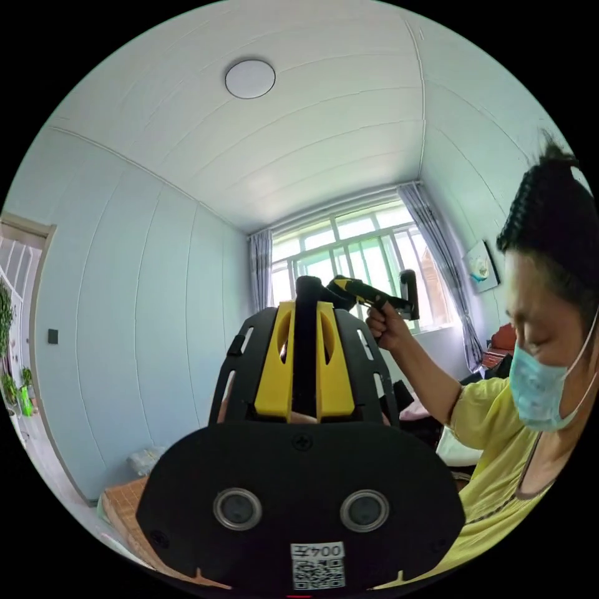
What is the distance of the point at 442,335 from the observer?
242.1 cm

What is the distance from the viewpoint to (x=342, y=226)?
329.4 centimetres

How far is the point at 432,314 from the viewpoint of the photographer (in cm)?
261.0

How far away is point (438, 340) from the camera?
2.43 m

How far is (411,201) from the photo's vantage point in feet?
8.45

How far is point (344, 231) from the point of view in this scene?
10.860 ft
